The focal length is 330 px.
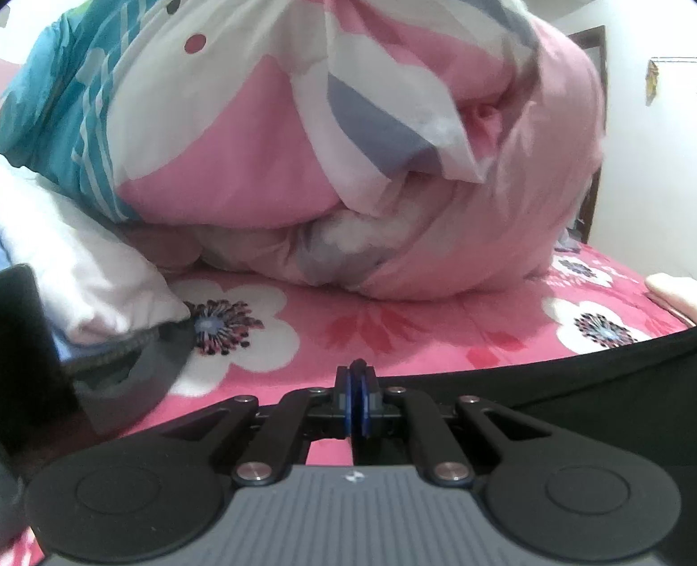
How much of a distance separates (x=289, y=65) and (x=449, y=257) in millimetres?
272

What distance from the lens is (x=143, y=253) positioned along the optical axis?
42.3 cm

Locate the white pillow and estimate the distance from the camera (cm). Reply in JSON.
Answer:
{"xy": [82, 267], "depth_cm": 20.8}

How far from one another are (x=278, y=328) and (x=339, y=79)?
0.277m

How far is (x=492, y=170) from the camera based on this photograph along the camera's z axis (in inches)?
12.63

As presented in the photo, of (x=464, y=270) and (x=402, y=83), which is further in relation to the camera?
(x=464, y=270)

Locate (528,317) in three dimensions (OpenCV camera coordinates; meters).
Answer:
(0.280, 0.052, 0.465)

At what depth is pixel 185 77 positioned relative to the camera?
24.4 cm

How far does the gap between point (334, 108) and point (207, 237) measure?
0.295m

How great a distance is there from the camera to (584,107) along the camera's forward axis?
0.290 metres

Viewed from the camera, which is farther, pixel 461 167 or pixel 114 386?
pixel 461 167

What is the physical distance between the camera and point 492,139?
0.304 meters

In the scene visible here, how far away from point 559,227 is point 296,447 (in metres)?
0.537

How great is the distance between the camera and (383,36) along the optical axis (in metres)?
0.233

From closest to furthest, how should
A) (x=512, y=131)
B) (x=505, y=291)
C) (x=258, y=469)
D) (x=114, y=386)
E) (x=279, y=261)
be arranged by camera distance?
1. (x=258, y=469)
2. (x=114, y=386)
3. (x=512, y=131)
4. (x=279, y=261)
5. (x=505, y=291)

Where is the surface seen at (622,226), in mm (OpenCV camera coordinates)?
(1662, -363, 1505)

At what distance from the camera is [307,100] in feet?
0.917

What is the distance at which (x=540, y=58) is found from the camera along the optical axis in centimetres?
27.5
